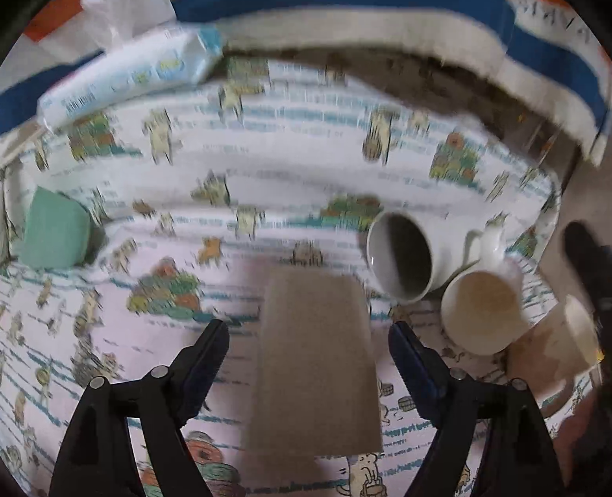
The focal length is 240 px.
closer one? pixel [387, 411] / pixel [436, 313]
pixel [387, 411]
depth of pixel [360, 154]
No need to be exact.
roughly 0.21 m
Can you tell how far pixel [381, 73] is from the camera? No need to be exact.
roughly 0.27 m
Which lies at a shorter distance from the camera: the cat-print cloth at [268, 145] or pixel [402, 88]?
the cat-print cloth at [268, 145]
